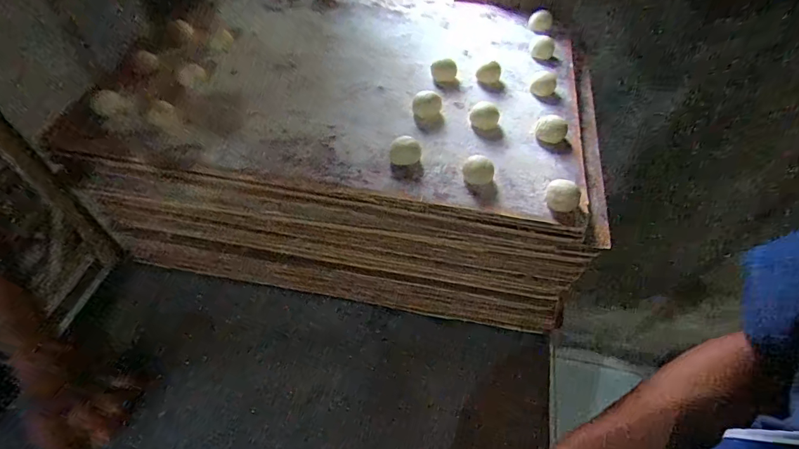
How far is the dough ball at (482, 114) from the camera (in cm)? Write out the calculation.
Edge pixels: (469, 116), (500, 116)
Actual size ≈ 3.6 cm
Size in pixels = 500 − 469 = 31 px
Focal length ≈ 410 px
Depth = focal length × actual size ÷ size in pixels = 410 × 3.6 ÷ 31 = 47.6 cm
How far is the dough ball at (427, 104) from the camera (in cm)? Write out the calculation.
Edge pixels: (411, 104), (442, 104)
Actual size ≈ 3.6 cm
Size in pixels = 442 − 411 = 31 px
Depth = focal length × actual size ÷ size in pixels = 410 × 3.6 ÷ 31 = 47.6 cm
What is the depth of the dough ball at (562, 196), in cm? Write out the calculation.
Edge pixels: (544, 195), (580, 195)
Actual size ≈ 3.5 cm
Size in pixels = 580 − 544 = 36 px
Depth = focal length × actual size ÷ size in pixels = 410 × 3.5 ÷ 36 = 39.9 cm
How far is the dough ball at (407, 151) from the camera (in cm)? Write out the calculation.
Edge pixels: (389, 151), (421, 151)
Actual size ≈ 3.4 cm
Size in pixels = 421 − 389 = 32 px
Depth = focal length × actual size ÷ size in pixels = 410 × 3.4 ÷ 32 = 43.6 cm
